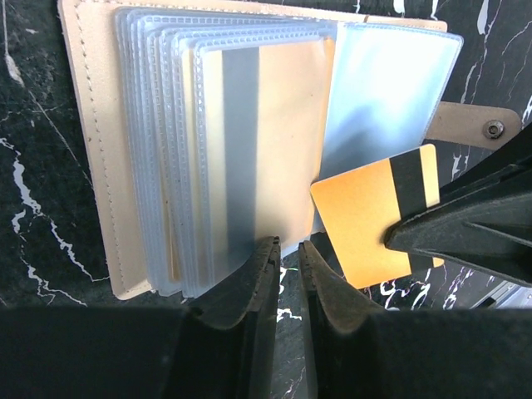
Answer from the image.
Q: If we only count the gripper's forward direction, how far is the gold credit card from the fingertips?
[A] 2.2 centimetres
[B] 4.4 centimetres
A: A
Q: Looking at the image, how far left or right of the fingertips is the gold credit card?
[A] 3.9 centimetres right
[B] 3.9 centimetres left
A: A
